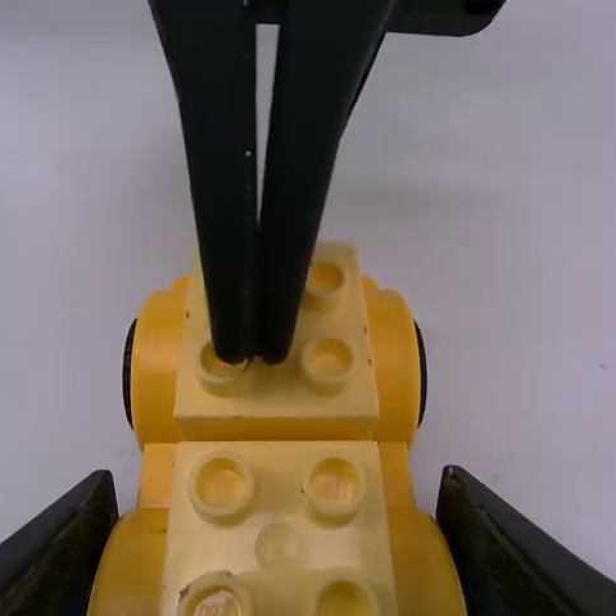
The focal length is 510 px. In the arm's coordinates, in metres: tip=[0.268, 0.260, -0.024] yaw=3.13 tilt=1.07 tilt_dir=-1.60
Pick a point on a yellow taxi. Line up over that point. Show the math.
Yellow taxi: pixel (275, 384)
Going straight down, the gripper lands at: (279, 498)
Gap right in the image ≈ -0.001 m
Gap up in the image ≈ 0.010 m
Image right, in the arm's axes = (cos(yaw), sin(yaw)) = (cos(3.13), sin(3.13)) = (-1.000, 0.012)
Image up, in the arm's axes = (-sin(yaw), cos(yaw)) = (-0.012, -1.000)
Move = gap right * image right + gap up * image up = -0.001 * (-1.000, 0.012) + 0.010 * (-0.012, -1.000) = (0.001, -0.010) m
New position = tip + move = (0.268, 0.260) + (0.001, -0.010) = (0.269, 0.250) m
Distance to move = sqrt(0.001^2 + (-0.010)^2) = 0.010 m
Lined up to begin with (within 0.02 m)? 0.010 < 0.02, so yes
